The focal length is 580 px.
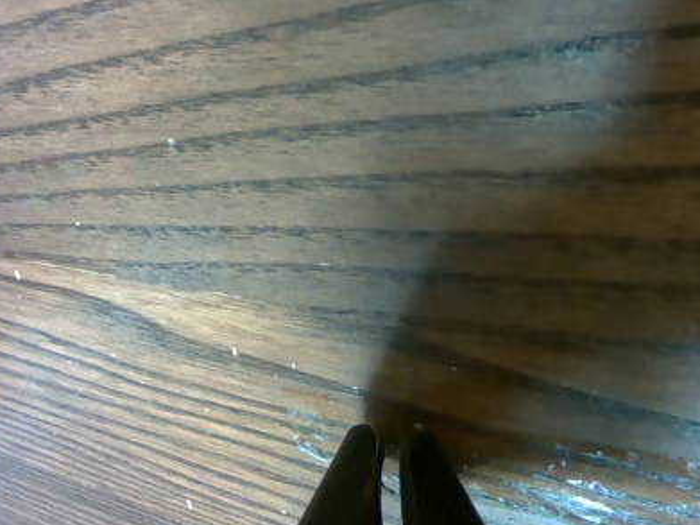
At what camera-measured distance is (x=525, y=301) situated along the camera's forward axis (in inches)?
2.91

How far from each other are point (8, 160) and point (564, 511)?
114 mm

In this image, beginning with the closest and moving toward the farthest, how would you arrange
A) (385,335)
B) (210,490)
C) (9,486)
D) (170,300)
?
1. (385,335)
2. (170,300)
3. (210,490)
4. (9,486)

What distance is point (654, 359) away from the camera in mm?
69

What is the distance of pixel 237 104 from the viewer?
8.1cm

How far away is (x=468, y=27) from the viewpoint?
6.1cm

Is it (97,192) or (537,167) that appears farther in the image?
(97,192)

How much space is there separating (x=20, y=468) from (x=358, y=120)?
0.166 meters

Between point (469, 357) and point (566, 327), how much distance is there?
1.5 centimetres

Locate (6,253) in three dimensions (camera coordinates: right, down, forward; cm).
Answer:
(-7.0, -0.2, 12.7)

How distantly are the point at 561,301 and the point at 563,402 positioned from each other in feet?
0.054

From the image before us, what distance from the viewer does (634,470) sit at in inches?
3.08

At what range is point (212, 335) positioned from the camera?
108 millimetres

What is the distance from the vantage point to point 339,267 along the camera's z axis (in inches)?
3.39

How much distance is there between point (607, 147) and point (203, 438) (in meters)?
0.101

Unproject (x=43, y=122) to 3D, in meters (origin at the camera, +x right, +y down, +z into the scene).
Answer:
(-0.051, -0.023, 0.101)

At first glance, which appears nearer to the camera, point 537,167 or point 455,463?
point 537,167

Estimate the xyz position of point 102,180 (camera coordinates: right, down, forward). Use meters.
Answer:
(-0.041, -0.014, 0.101)

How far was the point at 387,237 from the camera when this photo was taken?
0.079m

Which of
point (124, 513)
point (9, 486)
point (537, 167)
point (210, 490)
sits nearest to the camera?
point (537, 167)

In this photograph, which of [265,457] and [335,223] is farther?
[265,457]

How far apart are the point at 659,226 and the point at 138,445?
0.124 m

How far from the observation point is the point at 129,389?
131mm
